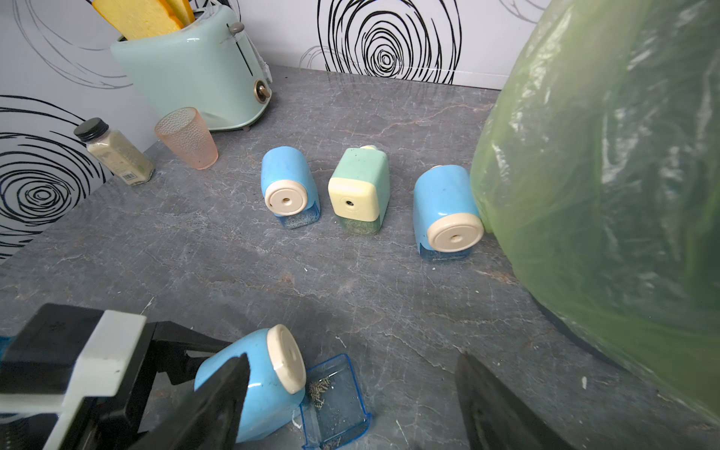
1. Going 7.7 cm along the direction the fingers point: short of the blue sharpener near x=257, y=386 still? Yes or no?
no
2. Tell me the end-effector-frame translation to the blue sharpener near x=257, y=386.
6.6 cm left / 8.1 cm down / 4.5 cm forward
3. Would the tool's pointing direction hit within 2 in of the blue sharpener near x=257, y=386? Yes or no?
no
